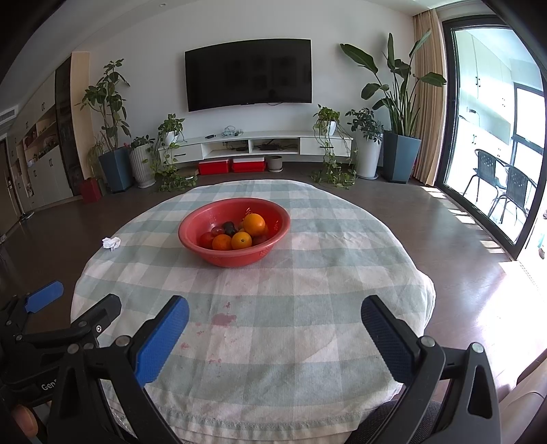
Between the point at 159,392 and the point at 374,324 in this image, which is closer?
the point at 374,324

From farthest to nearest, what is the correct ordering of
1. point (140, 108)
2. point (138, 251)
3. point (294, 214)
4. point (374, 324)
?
point (140, 108) > point (294, 214) > point (138, 251) > point (374, 324)

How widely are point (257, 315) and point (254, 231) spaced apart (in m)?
0.15

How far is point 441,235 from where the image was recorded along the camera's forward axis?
1218 mm

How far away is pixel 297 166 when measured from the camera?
2.31 metres

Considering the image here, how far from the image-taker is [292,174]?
2.09 meters

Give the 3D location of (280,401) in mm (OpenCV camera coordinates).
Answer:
(7, 171, 168)

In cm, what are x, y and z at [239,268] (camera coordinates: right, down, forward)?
(-5.7, 5.2, 34.3)

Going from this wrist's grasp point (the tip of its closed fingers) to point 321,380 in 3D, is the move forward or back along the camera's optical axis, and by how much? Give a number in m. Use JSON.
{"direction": "forward", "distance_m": 0.057}

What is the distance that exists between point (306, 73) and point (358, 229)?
211.6 centimetres

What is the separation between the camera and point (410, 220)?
139.0 cm

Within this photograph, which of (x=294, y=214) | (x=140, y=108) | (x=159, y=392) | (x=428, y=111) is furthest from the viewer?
(x=140, y=108)

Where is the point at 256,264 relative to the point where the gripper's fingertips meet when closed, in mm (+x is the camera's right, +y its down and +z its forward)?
(-30, 9, 220)

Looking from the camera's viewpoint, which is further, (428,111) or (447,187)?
(447,187)

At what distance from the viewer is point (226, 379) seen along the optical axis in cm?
19.1

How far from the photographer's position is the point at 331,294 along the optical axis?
0.957 ft

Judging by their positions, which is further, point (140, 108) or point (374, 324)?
point (140, 108)

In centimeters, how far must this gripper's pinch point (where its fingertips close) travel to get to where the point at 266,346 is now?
13.8

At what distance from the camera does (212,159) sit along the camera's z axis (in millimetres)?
2121

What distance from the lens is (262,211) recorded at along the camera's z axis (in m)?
0.42

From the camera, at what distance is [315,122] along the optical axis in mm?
2049

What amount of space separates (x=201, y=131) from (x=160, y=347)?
2504 millimetres

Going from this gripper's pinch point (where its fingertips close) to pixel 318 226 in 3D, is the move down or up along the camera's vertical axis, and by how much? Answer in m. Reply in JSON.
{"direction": "up", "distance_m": 0.059}

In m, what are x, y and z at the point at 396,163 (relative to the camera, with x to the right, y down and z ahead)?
(1.308, -0.788, 1.862)

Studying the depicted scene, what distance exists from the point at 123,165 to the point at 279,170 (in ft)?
6.23

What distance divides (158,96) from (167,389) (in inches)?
106.73

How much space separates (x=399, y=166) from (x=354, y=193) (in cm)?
75.7
